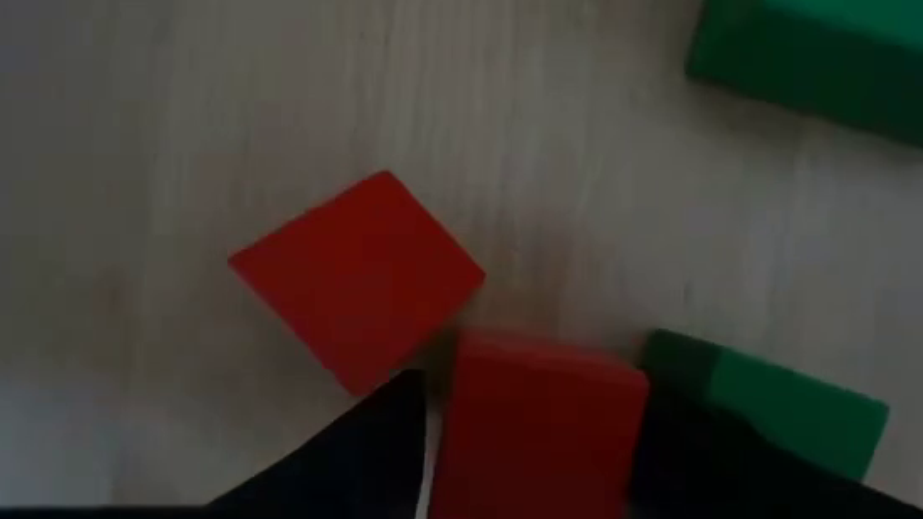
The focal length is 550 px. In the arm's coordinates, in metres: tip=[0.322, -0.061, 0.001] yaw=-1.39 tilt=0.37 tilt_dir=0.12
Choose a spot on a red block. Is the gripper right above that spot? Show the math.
Red block: pixel (536, 437)
Where the gripper would land: (524, 395)
Gap right in the picture ≈ -0.001 m
Gap up in the picture ≈ -0.003 m
Picture right, in the arm's axes = (cos(yaw), sin(yaw)) = (cos(-1.39), sin(-1.39)) = (0.180, -0.984)
Picture up, in the arm's axes = (-sin(yaw), cos(yaw)) = (0.984, 0.180)
Move = gap right × picture right + gap up × picture up = -0.001 × (0.180, -0.984) + (-0.003) × (0.984, 0.180) = (-0.003, 0.000) m
Target = tip + move = (0.322, -0.061) + (-0.003, 0.000) = (0.319, -0.061) m
Length of the move = √((-0.003)² + 0.000²) = 0.003 m
Lined up (within 0.02 m)? 0.003 < 0.02, so yes
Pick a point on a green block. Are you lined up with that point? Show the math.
Green block: pixel (772, 415)
Where the gripper would land: (524, 395)
Gap right in the picture ≈ 0.036 m
Gap up in the picture ≈ 0.001 m
Picture right, in the arm's axes = (cos(yaw), sin(yaw)) = (cos(-1.39), sin(-1.39)) = (0.180, -0.984)
Picture up, in the arm's axes = (-sin(yaw), cos(yaw)) = (0.984, 0.180)
Move = gap right × picture right + gap up × picture up = 0.036 × (0.180, -0.984) + 0.001 × (0.984, 0.180) = (0.007, -0.035) m
Target = tip + move = (0.322, -0.061) + (0.007, -0.035) = (0.329, -0.096) m
Length of the move = √(0.007² + (-0.035)²) = 0.036 m
Lined up (within 0.02 m)? 0.036 ≥ 0.02, so no
